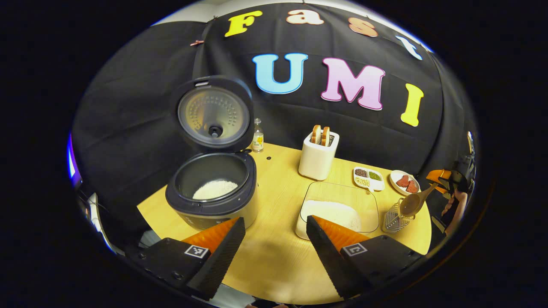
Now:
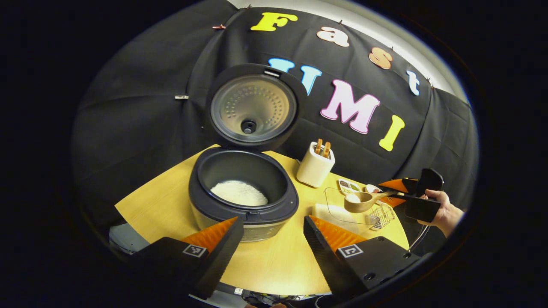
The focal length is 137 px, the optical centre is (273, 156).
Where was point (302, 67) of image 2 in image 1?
[286, 56]
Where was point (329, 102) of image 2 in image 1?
[327, 84]
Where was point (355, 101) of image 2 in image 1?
[355, 75]
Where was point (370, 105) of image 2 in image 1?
[375, 77]
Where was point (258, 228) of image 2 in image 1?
[204, 219]
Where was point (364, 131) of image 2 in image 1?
[378, 106]
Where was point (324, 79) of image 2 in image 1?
[313, 61]
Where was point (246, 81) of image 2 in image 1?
[191, 96]
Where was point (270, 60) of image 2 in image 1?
[254, 59]
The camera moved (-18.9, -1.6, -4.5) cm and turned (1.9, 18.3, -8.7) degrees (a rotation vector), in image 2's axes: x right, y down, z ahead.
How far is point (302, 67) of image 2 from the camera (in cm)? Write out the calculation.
Same point in image 1: (286, 56)
Lens distortion: too large to triangulate
Depth ≈ 64.5 cm
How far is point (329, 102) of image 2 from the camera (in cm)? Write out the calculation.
Same point in image 1: (327, 84)
Lens distortion: too large to triangulate
Depth ≈ 70.8 cm
